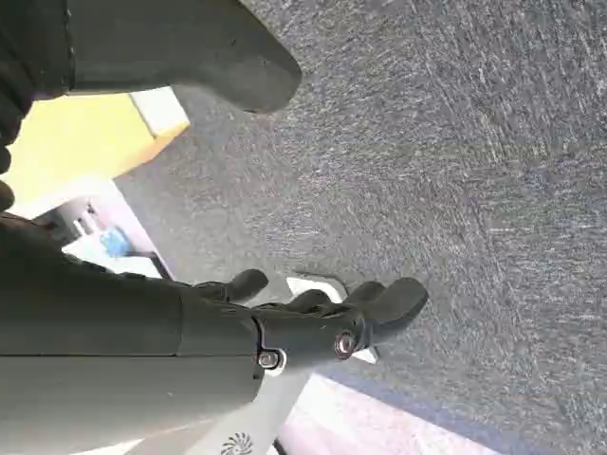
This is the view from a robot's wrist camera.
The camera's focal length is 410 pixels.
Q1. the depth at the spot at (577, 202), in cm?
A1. 58cm.

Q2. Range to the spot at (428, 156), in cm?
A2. 73cm.

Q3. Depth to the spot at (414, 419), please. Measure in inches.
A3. 51in.

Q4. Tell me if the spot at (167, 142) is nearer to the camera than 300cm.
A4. Yes.

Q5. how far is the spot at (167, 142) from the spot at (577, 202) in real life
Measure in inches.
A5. 53in.

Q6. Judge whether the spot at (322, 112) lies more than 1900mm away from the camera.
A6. No.

